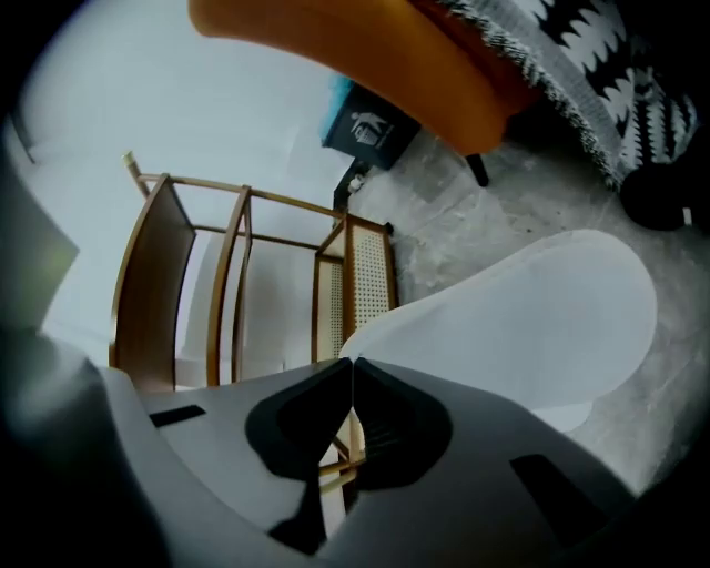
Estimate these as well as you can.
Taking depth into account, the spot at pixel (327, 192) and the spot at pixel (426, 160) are 58.5 cm apart.
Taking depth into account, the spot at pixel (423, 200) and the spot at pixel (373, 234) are 18.6 cm apart.
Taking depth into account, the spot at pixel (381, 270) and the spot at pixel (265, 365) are 50.1 cm apart.
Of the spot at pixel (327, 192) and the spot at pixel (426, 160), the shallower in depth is the spot at pixel (426, 160).
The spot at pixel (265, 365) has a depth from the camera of 50.3 cm.
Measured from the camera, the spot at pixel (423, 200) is 45.9 cm away.
